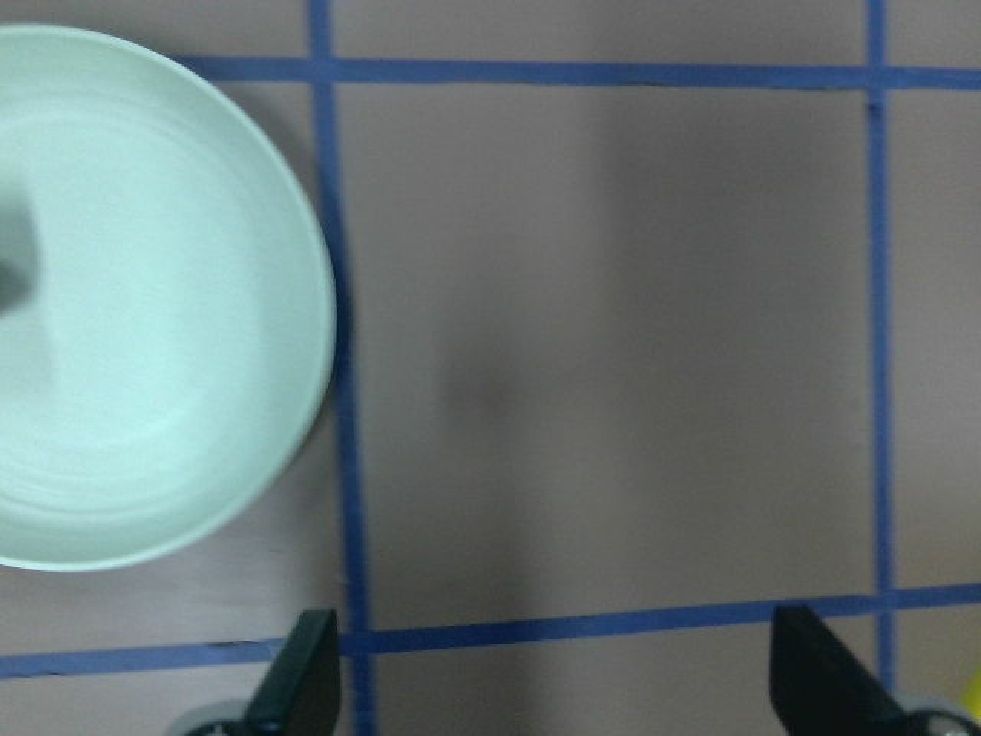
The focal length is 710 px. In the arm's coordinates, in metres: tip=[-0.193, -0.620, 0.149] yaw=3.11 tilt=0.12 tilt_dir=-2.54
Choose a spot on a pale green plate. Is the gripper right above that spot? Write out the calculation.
Pale green plate: at (169, 315)
Spot straight below the gripper: (491, 488)
Offset right in the picture ≈ -0.132 m
Offset up in the picture ≈ 0.077 m
Picture right, in the arm's axes = (cos(yaw), sin(yaw)) = (cos(3.11), sin(3.11)) = (-1.000, 0.032)
Picture up, in the arm's axes = (-sin(yaw), cos(yaw)) = (-0.032, -1.000)
Move = offset right × picture right + offset up × picture up = -0.132 × (-1.000, 0.032) + 0.077 × (-0.032, -1.000) = (0.130, -0.081) m
Target = tip + move = (-0.193, -0.620) + (0.130, -0.081) = (-0.063, -0.701) m
Distance to move = √(0.130² + (-0.081)²) = 0.153 m
Lined up (within 0.02 m)? 0.153 ≥ 0.02, so no
